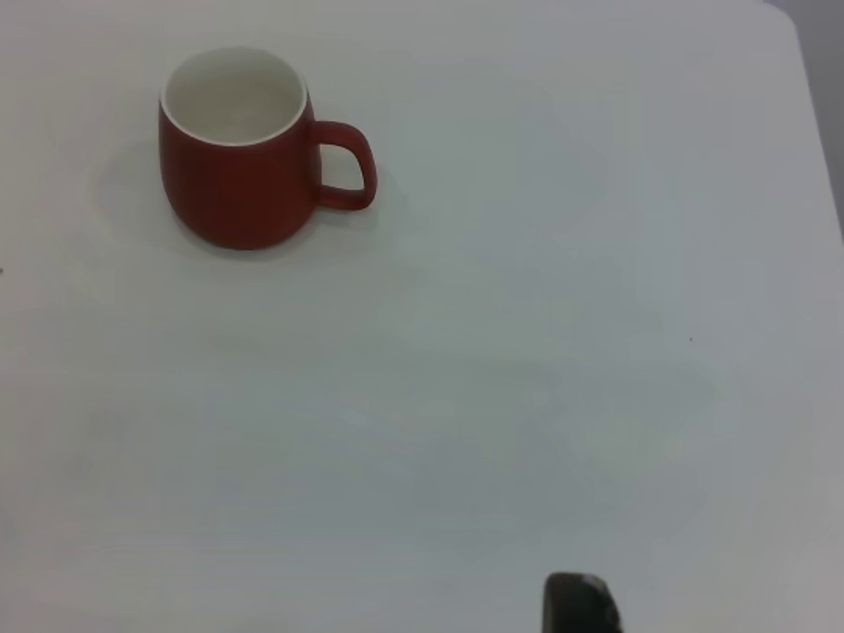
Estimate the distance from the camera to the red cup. 52.5 cm.
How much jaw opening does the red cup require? 9.5 cm.
